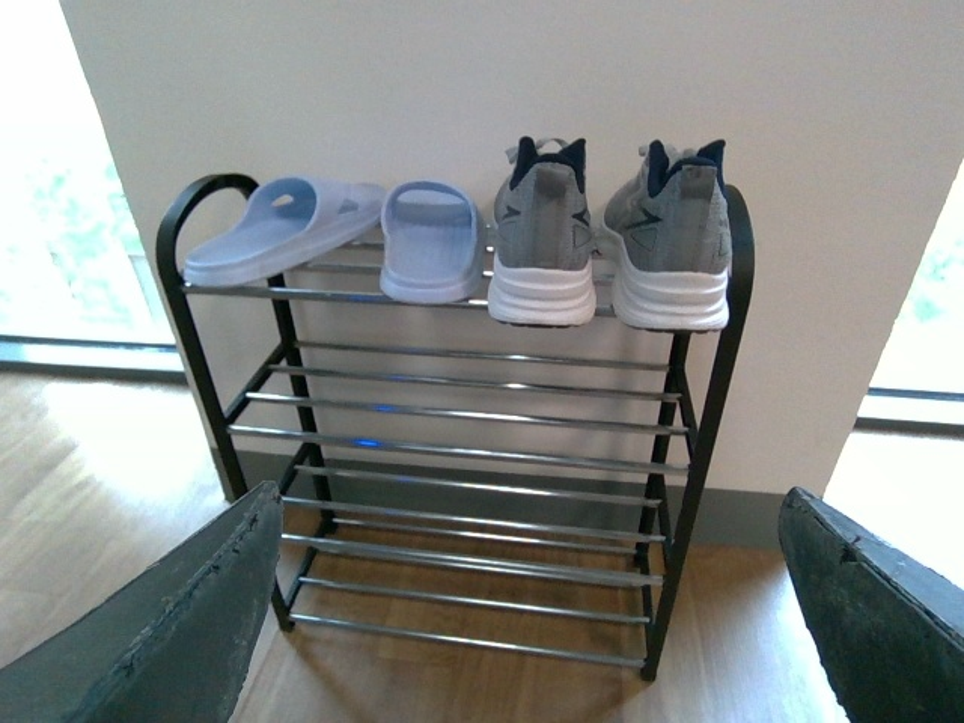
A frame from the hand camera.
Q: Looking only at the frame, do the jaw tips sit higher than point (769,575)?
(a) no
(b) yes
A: (b) yes
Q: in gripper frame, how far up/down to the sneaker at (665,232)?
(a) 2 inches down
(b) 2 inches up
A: (a) 2 inches down
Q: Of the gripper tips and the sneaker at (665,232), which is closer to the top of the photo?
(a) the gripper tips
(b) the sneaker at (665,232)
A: (b) the sneaker at (665,232)
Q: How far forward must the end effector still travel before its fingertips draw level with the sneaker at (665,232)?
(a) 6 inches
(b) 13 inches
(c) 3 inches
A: (b) 13 inches
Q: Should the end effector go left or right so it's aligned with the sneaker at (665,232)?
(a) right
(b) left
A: (a) right
